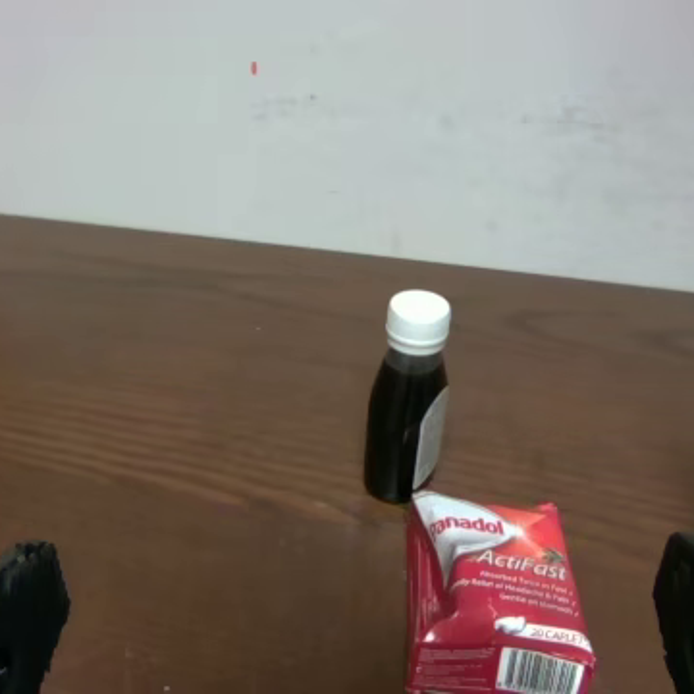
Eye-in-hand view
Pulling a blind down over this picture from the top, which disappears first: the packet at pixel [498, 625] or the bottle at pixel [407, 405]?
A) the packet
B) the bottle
B) the bottle
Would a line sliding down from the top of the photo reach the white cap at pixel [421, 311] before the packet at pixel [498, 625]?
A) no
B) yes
B) yes
